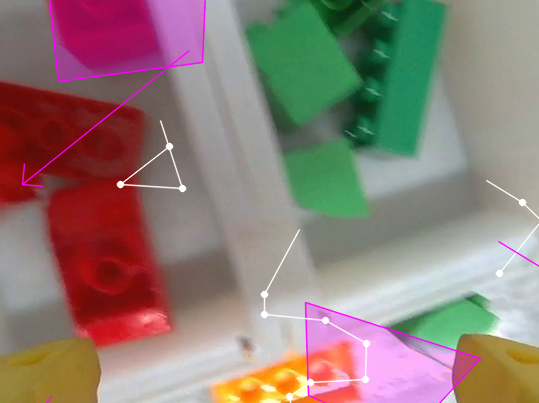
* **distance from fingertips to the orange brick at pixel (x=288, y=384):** 12.0 cm
